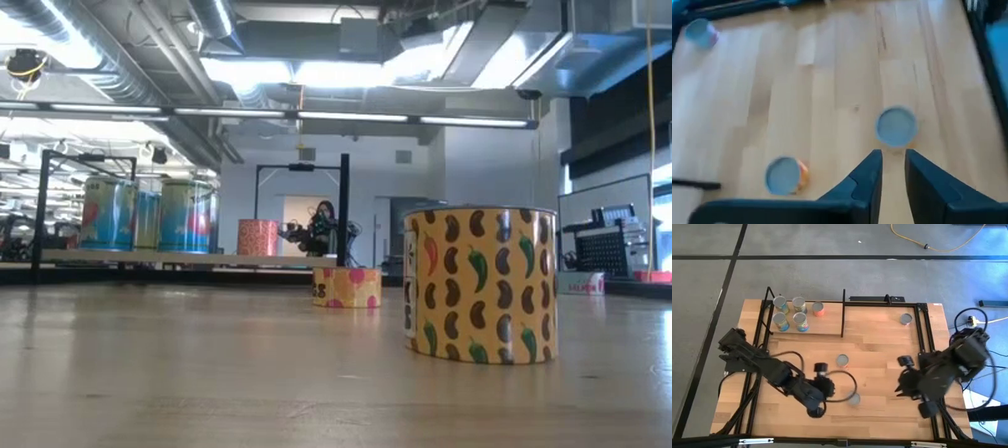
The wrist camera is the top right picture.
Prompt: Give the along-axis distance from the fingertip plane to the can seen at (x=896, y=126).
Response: ~21 centimetres.

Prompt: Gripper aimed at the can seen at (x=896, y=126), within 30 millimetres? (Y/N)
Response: N.

